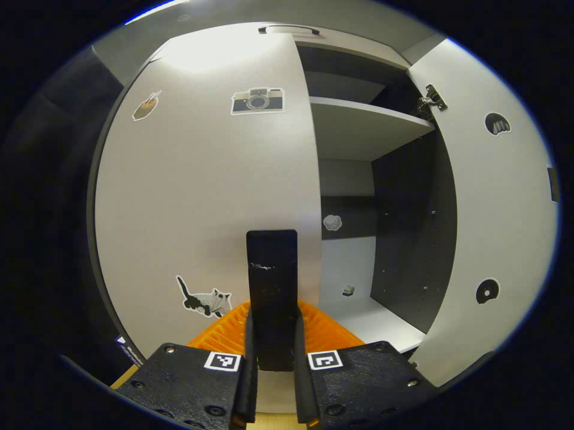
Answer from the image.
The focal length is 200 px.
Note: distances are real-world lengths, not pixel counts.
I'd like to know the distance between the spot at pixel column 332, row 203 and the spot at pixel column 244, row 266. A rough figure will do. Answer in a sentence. The spot at pixel column 244, row 266 lies at a distance from the spot at pixel column 332, row 203 of about 37 cm.
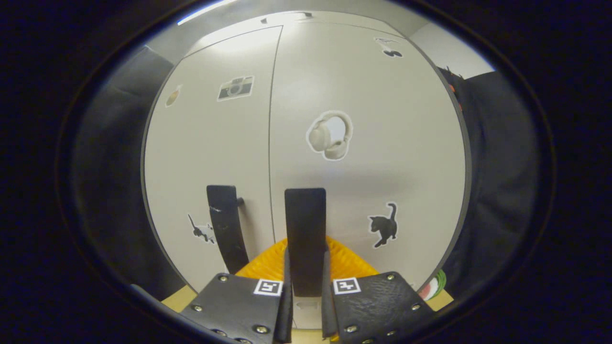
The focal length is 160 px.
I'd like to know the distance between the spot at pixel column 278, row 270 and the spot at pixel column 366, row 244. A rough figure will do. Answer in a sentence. The spot at pixel column 366, row 244 lies at a distance from the spot at pixel column 278, row 270 of about 11 cm.
